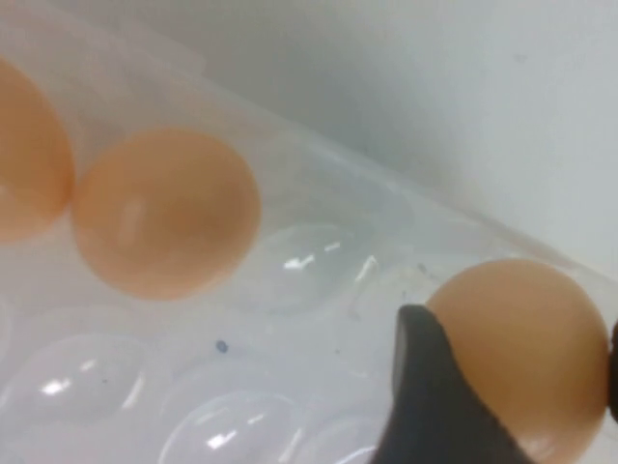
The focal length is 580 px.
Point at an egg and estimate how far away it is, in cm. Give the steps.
Location: (166, 205)
Opposite edges: (125, 141), (208, 286)
Span in pixels = √((208 − 125)² + (286 − 141)²) = 167 px
Real span ≈ 4.6 cm
Distance = focal length × real span ÷ span in pixels = 580 × 4.6 ÷ 167 = 16.0 cm
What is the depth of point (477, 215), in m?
0.188
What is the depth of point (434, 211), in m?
0.188
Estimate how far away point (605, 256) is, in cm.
19.5
